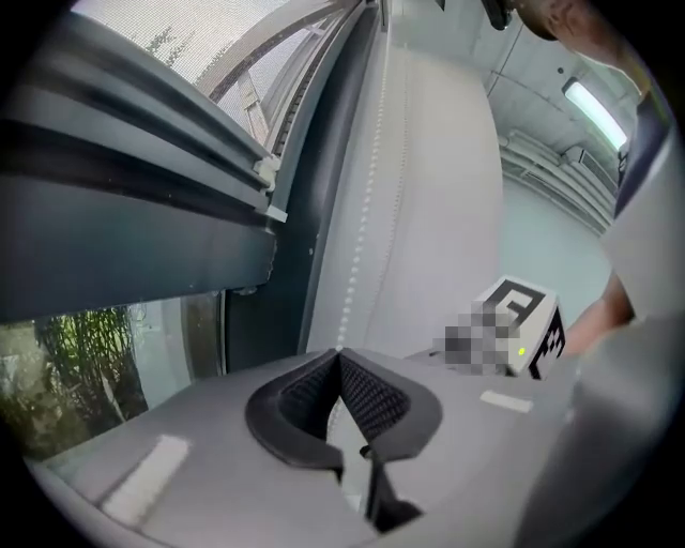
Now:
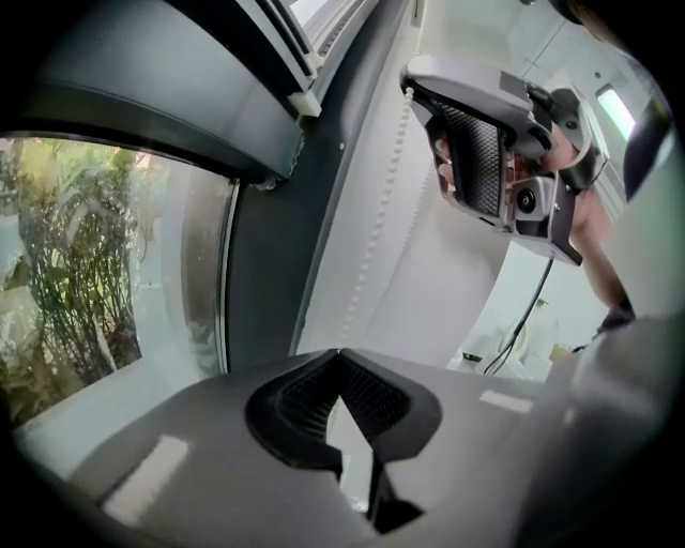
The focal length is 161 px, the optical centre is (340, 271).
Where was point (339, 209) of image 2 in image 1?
[318, 300]
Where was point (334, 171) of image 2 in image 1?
[306, 277]
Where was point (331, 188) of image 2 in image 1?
[305, 293]
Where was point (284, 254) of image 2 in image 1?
[273, 345]
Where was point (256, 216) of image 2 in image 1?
[245, 311]
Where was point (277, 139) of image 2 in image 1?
[250, 259]
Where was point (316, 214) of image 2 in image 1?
[295, 315]
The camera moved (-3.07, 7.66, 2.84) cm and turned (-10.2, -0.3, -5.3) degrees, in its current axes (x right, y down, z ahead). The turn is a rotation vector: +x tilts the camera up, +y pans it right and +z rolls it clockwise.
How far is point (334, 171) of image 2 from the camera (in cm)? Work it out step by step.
In image 1: (306, 277)
Lens distortion: too large to triangulate
Depth ≈ 15.5 cm
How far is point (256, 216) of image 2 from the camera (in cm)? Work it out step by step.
In image 1: (245, 311)
Lens distortion: too large to triangulate
Depth ≈ 18.7 cm
